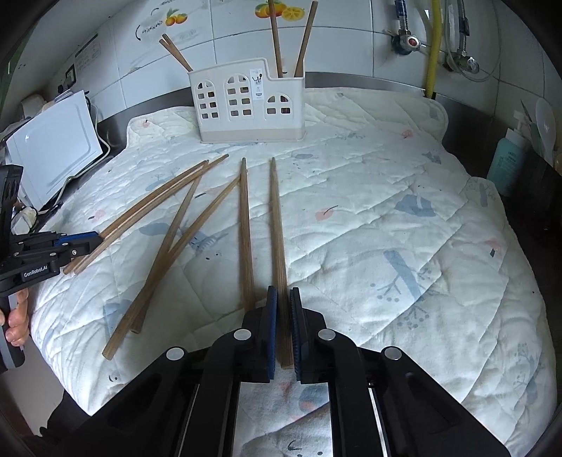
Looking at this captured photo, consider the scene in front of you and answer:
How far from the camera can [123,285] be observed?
0.14 metres

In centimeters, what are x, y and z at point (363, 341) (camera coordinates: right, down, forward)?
(4.6, 5.7, 10.5)

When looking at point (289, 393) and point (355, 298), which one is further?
point (355, 298)

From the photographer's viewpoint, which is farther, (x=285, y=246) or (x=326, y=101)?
(x=326, y=101)

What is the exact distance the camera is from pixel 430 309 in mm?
110

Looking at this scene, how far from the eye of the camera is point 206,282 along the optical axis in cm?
14.1

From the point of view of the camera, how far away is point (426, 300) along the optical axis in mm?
115

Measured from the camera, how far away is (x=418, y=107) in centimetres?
29.7

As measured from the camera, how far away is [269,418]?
7.9 cm

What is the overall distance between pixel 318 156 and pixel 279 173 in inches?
2.74

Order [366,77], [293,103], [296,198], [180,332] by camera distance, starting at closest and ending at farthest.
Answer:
[180,332] → [296,198] → [293,103] → [366,77]

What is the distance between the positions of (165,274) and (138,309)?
3.6 centimetres

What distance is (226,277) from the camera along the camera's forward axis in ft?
0.47

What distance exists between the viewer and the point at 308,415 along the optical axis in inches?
3.09

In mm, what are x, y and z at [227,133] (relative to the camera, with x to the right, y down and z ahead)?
(-90, -179, 330)

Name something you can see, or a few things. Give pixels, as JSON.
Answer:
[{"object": "teal bottle", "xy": [509, 162]}, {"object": "white appliance", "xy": [53, 147]}]

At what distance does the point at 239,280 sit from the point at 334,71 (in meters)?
0.43

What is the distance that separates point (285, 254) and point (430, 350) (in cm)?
11.8
